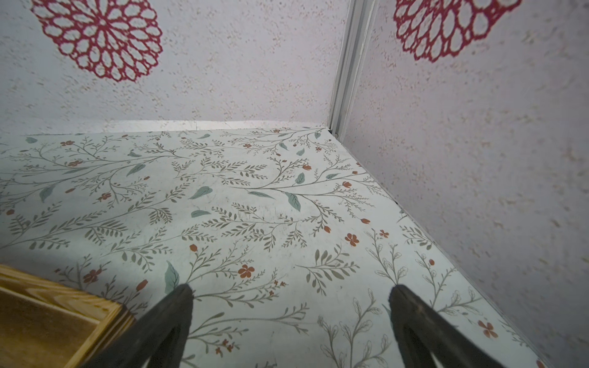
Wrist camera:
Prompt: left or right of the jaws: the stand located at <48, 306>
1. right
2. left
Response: 2.

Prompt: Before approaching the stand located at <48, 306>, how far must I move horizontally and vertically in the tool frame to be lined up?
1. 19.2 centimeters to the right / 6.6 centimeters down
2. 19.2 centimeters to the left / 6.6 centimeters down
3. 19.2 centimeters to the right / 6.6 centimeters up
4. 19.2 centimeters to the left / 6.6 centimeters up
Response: 2.

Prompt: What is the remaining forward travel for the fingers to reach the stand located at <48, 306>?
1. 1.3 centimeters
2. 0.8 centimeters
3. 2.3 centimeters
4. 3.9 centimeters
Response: 4.

